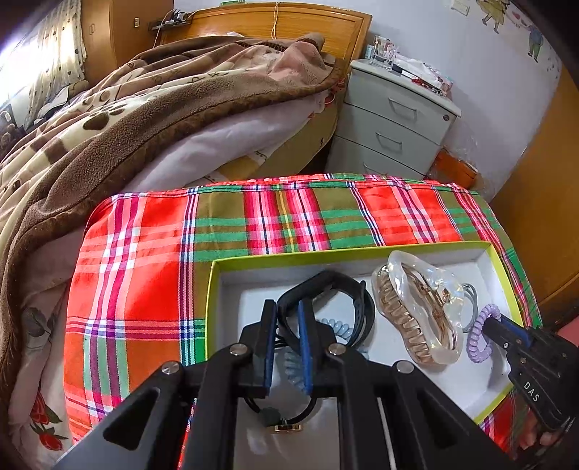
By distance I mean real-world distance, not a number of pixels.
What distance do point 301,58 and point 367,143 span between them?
0.386 metres

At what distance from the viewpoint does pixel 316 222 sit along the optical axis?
0.620ft

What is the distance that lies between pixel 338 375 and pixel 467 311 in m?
0.178

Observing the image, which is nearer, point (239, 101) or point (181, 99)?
point (181, 99)

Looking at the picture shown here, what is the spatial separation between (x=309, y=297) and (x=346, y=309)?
3.3cm

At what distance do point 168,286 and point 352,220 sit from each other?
0.530 ft

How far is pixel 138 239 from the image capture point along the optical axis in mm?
155

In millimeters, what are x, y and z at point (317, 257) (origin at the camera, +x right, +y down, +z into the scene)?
(19, 5, 140)

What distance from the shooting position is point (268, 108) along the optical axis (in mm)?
379

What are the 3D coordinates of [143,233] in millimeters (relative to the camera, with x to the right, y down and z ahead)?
(-119, -13, 159)

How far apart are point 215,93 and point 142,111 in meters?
0.146

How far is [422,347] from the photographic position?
0.376 feet

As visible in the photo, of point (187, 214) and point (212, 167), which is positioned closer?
point (187, 214)

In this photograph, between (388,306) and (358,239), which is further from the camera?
(358,239)

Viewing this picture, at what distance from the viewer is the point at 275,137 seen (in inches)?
16.96

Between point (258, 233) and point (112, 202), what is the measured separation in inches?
5.91

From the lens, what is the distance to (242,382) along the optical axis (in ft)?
0.217

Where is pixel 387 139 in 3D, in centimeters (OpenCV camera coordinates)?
(35.6, -38.9, 66.2)

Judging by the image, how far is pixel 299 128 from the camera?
50.9 cm

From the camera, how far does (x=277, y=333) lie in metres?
0.133

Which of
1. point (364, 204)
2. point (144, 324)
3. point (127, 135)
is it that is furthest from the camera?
point (127, 135)

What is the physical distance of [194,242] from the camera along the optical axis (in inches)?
6.32

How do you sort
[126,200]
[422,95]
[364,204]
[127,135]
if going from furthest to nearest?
1. [422,95]
2. [127,135]
3. [364,204]
4. [126,200]
